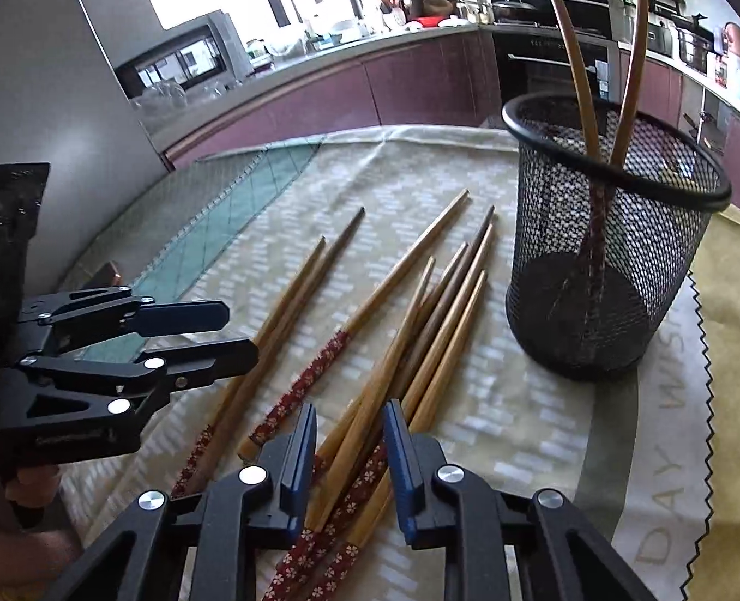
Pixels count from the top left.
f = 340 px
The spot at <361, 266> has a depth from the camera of 7.9 in.
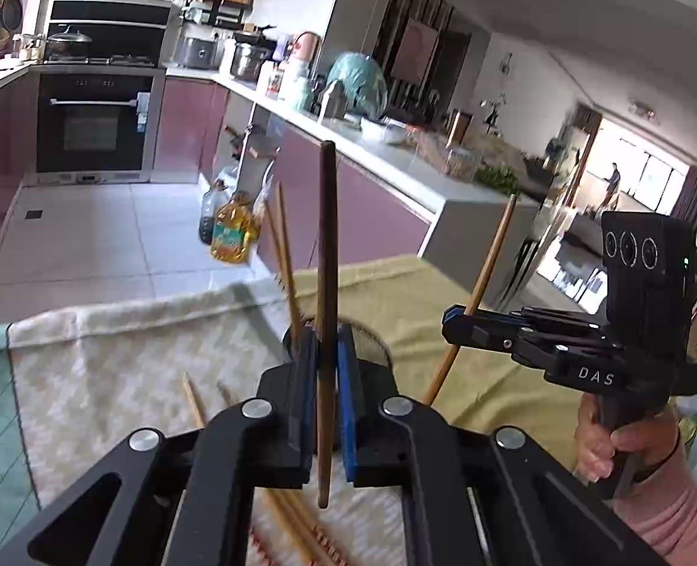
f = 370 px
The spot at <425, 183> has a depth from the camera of 34.4 in.
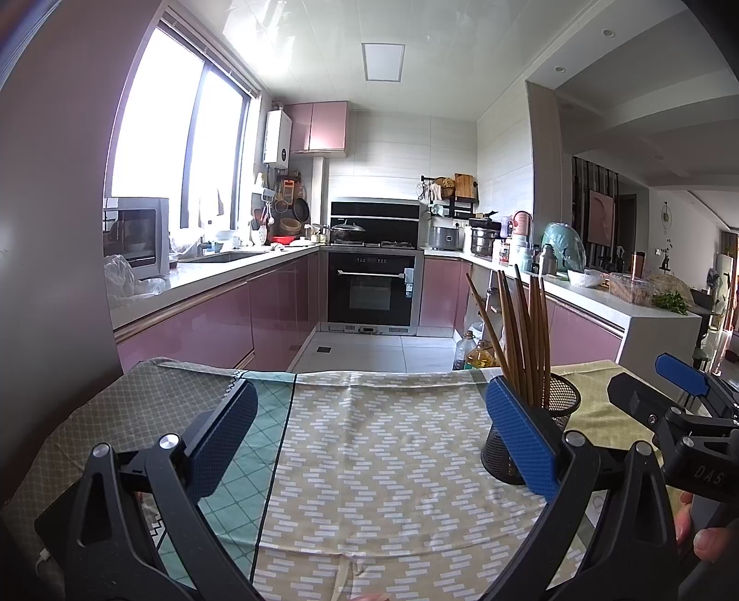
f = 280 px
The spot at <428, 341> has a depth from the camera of 96.2 in.
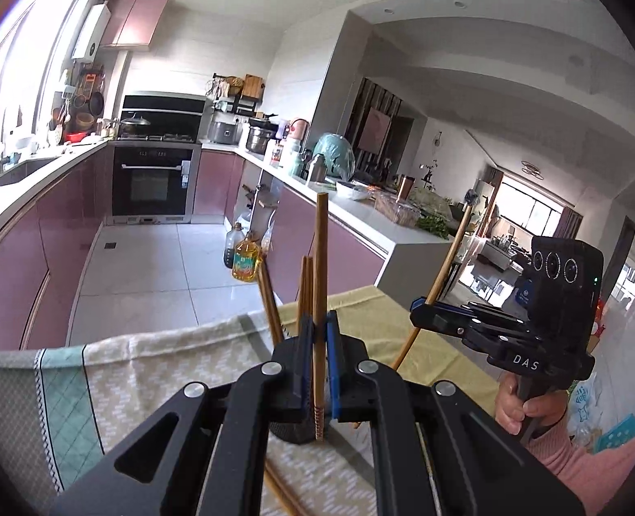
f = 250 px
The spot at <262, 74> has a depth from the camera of 86.4 in.
